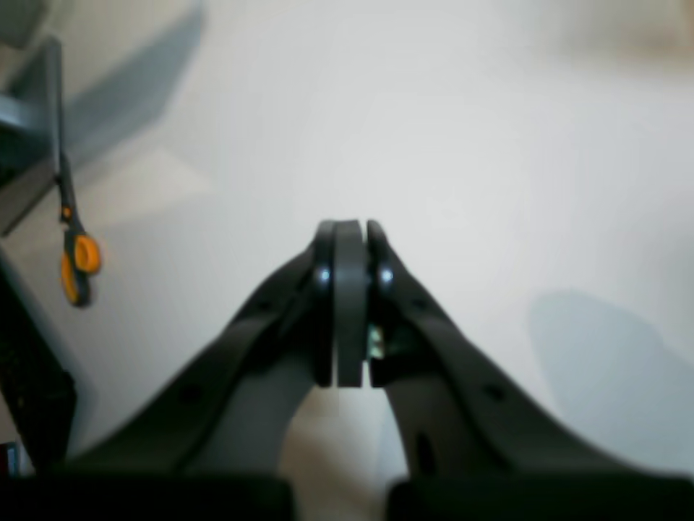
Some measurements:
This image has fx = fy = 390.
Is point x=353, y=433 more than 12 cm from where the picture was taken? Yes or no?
yes

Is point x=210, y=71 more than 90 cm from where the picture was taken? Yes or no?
no

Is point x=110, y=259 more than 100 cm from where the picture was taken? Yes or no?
no

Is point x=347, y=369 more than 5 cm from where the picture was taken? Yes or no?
yes

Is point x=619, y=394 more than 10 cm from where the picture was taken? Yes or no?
yes

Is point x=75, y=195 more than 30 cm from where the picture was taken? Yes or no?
yes

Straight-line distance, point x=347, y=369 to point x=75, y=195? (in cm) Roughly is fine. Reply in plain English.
Measured in 3D, the distance from point x=347, y=369 to point x=75, y=195 is 59 cm.

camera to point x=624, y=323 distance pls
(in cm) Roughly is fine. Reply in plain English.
The depth of point x=624, y=323 is 17 cm.

